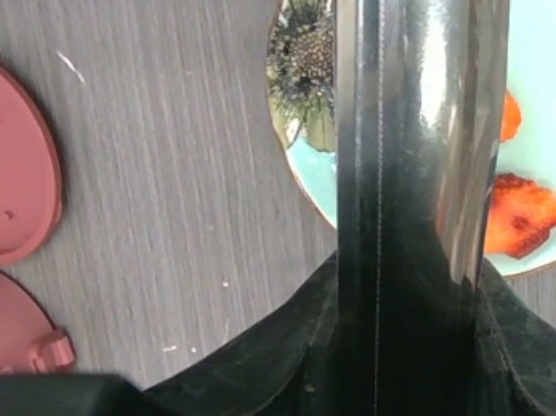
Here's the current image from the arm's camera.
The spot at pixel (209, 56) and the spot at pixel (55, 304): how much farther off is the second one?
4.2 inches

Which is the more faraway one, the spot at pixel (37, 136) or the spot at pixel (383, 26)?
the spot at pixel (37, 136)

I want to know how far the spot at pixel (406, 55) is from the spot at pixel (356, 316).
1.5 inches

From where this photo was taken, how far away is the spot at pixel (356, 316)?
3.8 inches

How far apart are the spot at pixel (383, 26) and the spot at pixel (37, 136) in real space, point to point?
15.8 inches

